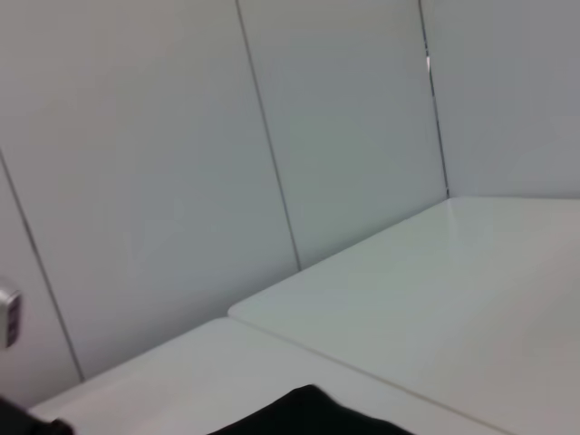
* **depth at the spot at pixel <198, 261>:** 35.7 inches
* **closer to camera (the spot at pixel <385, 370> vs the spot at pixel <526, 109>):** the spot at pixel <385, 370>
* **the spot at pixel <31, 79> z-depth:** 29.3 inches
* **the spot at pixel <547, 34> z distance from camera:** 36.4 inches
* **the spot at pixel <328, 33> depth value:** 38.7 inches
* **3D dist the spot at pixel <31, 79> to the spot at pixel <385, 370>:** 23.3 inches
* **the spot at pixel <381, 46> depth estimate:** 41.4 inches
